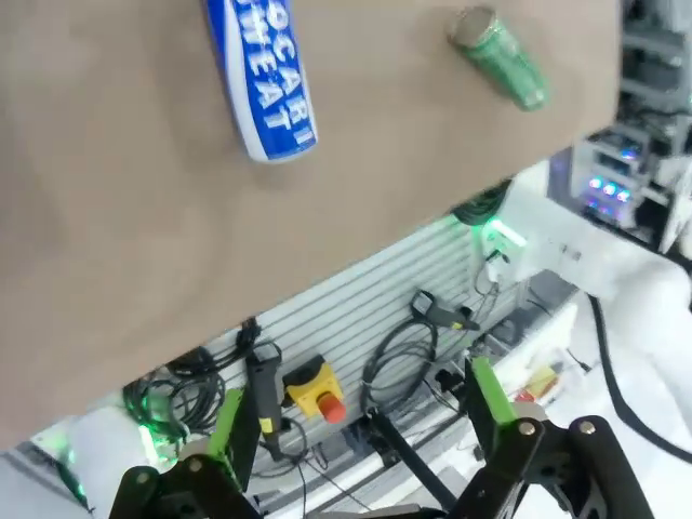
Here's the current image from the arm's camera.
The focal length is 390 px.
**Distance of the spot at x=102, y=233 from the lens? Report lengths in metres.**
Roughly 0.253 metres.

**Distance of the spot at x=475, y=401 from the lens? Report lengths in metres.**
Roughly 0.126 metres.

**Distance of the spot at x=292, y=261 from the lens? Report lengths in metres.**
Roughly 0.360 metres.

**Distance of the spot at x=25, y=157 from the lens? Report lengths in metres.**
Roughly 0.194 metres.

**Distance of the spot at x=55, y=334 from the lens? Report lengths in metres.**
Roughly 0.262 metres.

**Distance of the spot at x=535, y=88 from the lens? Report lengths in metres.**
Roughly 0.350 metres.

